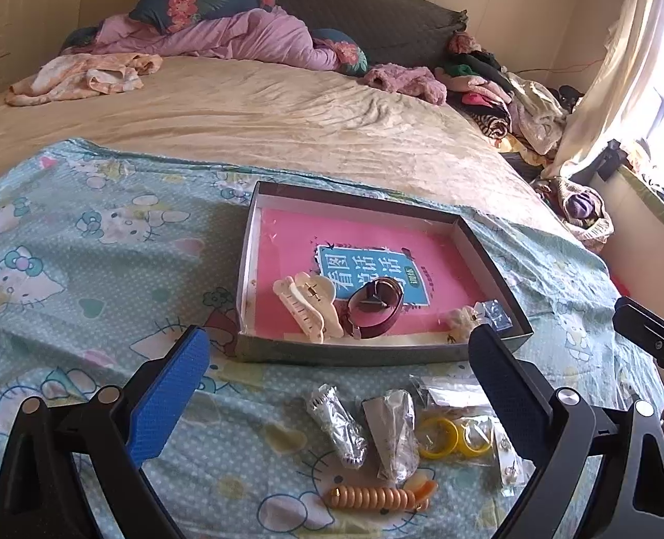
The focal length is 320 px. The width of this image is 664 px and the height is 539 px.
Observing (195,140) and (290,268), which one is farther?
(195,140)

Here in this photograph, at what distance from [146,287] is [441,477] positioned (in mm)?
310

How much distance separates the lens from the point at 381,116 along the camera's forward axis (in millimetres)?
901

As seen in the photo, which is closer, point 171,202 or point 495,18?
point 171,202

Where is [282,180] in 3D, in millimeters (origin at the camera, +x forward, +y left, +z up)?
(457, 73, 131)

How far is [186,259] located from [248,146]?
0.308 metres

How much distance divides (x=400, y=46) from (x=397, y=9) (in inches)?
10.36

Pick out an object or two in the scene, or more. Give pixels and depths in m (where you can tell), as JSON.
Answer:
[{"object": "sheet", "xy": [52, 285]}, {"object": "shallow grey box", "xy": [379, 355], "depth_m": 0.257}, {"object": "beige bed", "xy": [260, 118], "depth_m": 0.639}, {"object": "orange spiral tie", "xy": [373, 500]}, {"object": "maroon watch", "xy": [373, 302], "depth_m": 0.311}]

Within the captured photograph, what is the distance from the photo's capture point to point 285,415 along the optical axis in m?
0.219

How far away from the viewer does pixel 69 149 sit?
356mm

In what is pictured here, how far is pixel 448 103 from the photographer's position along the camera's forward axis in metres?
1.571

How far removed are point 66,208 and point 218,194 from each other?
0.691 feet

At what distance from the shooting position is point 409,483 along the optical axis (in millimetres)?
206

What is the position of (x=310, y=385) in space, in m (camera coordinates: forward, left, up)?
(0.242, 0.017, -0.093)

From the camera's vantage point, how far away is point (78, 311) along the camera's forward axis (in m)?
0.221

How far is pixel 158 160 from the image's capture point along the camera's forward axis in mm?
415

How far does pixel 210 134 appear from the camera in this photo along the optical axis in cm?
52.4

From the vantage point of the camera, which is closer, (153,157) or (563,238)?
(153,157)
